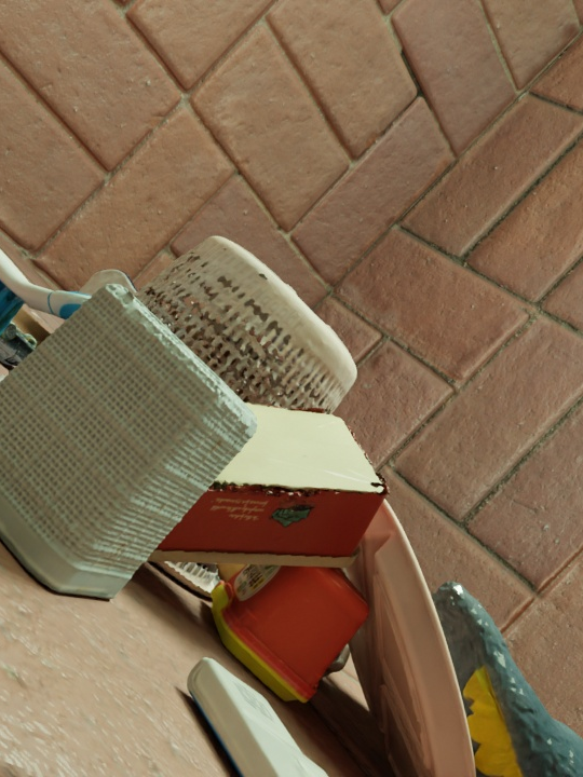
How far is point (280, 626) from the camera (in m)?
0.59
